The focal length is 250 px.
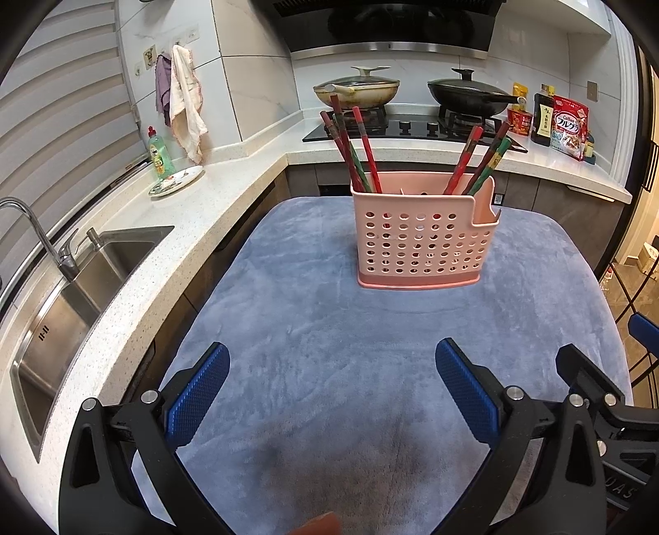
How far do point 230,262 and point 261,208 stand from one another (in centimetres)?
17.3

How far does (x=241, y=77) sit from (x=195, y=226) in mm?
562

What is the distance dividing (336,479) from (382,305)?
22.1 cm

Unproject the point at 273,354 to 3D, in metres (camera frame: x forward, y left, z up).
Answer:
(0.289, 0.069, -0.106)

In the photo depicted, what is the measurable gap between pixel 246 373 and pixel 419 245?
26.0 centimetres

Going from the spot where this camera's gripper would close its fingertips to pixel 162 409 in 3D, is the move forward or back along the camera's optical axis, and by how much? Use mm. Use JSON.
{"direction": "back", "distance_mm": 71}

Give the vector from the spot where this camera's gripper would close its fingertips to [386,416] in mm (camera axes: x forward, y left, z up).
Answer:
(90, -58, -117)

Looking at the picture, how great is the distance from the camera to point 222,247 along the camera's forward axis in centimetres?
46.6

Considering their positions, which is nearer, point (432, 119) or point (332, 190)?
point (332, 190)

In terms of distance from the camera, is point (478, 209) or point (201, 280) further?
point (201, 280)

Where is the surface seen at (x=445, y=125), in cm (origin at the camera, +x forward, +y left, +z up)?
(75.2, -42.2, 52.0)

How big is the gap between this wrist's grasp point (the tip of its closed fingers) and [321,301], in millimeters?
213

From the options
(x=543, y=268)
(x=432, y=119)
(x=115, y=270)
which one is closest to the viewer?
(x=543, y=268)

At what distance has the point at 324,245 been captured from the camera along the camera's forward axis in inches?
16.92

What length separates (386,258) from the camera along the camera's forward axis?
0.312 meters

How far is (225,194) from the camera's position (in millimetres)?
525

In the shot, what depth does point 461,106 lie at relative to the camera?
2.109 feet

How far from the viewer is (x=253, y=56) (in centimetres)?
63.3

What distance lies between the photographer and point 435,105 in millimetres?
932

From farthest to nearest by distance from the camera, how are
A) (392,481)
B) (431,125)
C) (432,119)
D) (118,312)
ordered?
(432,119)
(431,125)
(118,312)
(392,481)

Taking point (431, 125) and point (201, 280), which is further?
point (431, 125)

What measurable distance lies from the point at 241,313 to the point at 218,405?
0.451 ft

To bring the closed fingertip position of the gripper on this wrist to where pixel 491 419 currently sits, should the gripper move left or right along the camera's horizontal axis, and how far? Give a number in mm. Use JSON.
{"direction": "right", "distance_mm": 51}

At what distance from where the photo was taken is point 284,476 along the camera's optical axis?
0.598 ft

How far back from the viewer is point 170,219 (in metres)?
0.488

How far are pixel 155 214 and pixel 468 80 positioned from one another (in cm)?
106.8

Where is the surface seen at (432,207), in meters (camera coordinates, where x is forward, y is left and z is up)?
(0.250, -0.109, 0.064)
